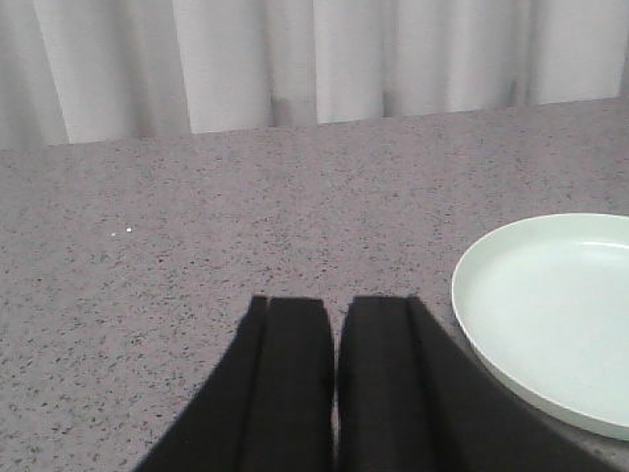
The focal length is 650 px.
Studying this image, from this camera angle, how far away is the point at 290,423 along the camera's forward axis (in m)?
0.083

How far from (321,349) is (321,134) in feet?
1.804

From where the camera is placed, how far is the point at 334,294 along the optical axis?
0.420 m

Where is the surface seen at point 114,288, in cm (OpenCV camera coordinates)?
(-13.4, 3.5, 44.5)

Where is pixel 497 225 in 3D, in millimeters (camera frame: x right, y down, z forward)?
(135, -8, 473)

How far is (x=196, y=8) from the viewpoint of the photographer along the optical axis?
59.4cm

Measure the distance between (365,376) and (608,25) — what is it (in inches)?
25.39

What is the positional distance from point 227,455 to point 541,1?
67.3 centimetres

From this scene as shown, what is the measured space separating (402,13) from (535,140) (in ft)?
0.614

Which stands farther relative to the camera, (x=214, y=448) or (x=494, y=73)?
(x=494, y=73)

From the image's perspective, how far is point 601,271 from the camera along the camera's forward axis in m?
0.412

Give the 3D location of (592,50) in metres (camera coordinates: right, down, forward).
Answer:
(0.283, -0.188, 0.642)

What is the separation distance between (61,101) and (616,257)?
51.5 cm

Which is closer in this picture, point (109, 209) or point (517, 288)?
point (517, 288)

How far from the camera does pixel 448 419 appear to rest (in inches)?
3.03

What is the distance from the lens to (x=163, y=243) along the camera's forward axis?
0.489 m

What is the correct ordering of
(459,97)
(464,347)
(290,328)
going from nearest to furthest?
(290,328)
(464,347)
(459,97)

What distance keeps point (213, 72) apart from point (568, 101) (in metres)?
0.367

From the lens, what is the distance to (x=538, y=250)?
0.433 metres

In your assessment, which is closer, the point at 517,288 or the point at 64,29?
the point at 517,288

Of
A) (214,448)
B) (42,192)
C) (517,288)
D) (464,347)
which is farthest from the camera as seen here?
(42,192)

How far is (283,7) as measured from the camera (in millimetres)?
627

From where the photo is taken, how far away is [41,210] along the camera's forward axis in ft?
1.792
